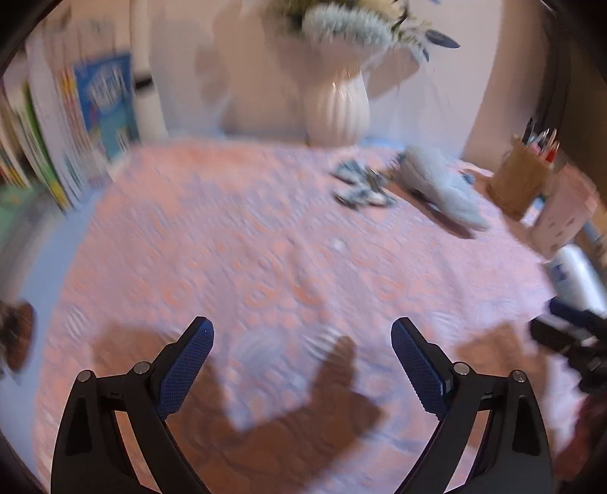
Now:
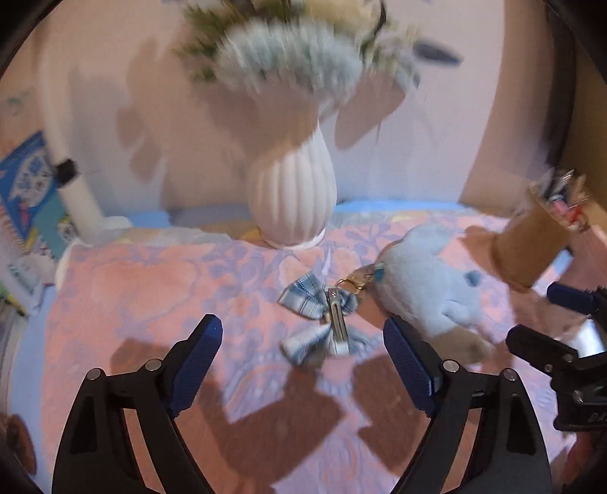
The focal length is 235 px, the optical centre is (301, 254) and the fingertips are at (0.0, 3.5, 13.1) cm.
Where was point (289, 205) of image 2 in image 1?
[340, 116]
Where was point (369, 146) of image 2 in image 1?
[390, 99]
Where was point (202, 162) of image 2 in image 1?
[264, 94]
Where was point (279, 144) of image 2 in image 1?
[337, 78]
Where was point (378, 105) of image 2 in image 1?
[399, 71]
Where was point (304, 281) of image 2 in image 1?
[349, 163]
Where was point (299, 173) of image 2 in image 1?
[349, 98]
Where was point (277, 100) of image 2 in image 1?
[339, 49]
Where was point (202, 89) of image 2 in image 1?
[275, 41]
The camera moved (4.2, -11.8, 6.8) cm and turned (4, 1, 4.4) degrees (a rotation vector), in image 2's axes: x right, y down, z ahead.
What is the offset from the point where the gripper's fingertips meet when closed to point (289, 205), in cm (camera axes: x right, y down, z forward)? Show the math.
Match in image 1: (340, 116)
Lens distortion: too large to triangulate
Depth by eye: about 20.1 cm
Right of the camera = (x - centre x) * depth / focal length = (289 - 301) * 20.1 / 235 = -1.0 cm
Down from the camera = (y - centre y) * depth / focal length = (205 - 254) * 20.1 / 235 = -4.2 cm
From the fingertips = (right, down, depth) - fingertips = (-1.0, -4.2, 20.1) - (0.0, 3.5, 13.1) = (-1.0, -7.7, 7.0) cm
Is that point where the fingertips would close? no
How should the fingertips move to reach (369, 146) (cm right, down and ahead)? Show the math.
Match in image 1: (390, 99)
Lens distortion: too large to triangulate
Depth by eye: about 27.8 cm
Right of the camera: about 9.0 cm
Down from the camera: about -14.3 cm
From the fingertips = (right, down, depth) - fingertips = (9.0, -14.3, 27.8) - (0.0, 3.5, 13.1) = (9.0, -17.8, 14.7) cm
Is that point where the fingertips would close? no
